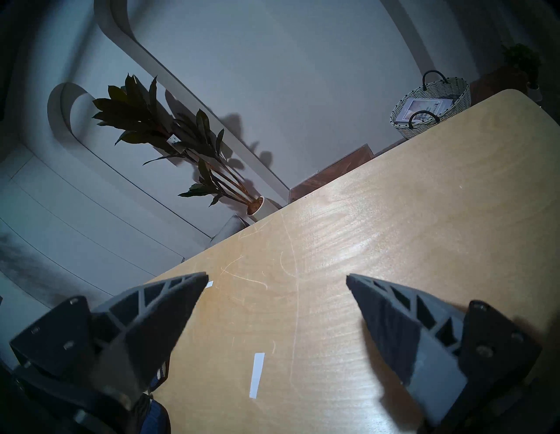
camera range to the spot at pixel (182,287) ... 9 centimeters
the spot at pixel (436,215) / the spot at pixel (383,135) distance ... 151 centimeters
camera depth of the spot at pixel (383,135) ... 142 centimeters
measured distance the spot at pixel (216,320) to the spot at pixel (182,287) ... 25 centimeters
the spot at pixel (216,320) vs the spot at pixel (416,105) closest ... the spot at pixel (216,320)
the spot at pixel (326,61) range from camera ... 122 centimeters
